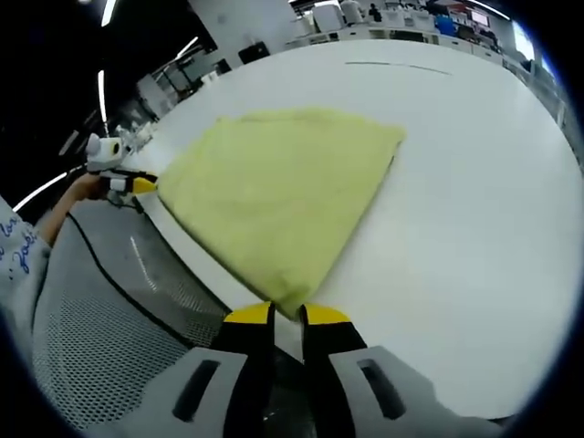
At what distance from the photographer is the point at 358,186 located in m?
0.145

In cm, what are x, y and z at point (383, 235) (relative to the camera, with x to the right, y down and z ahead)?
(6.7, 1.2, 12.4)

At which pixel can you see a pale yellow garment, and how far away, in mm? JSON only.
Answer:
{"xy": [283, 192], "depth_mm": 171}

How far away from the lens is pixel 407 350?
78 mm

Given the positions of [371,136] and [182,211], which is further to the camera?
[182,211]

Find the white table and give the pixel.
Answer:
(474, 228)

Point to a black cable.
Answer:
(99, 265)

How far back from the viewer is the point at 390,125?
18.2 cm

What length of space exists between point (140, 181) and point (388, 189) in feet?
1.234

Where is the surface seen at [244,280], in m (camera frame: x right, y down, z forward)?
(-0.035, 0.049, 0.145)

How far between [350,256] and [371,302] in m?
0.035

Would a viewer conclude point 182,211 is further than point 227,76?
No

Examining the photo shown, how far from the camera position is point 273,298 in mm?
126

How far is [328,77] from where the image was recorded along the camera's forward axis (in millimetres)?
337

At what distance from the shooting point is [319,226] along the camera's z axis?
0.139 meters

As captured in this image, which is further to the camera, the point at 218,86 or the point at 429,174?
the point at 218,86

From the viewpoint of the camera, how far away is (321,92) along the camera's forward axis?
11.50 inches

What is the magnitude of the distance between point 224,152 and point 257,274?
0.663 ft

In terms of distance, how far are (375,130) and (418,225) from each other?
11.6 centimetres

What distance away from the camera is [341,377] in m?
0.047
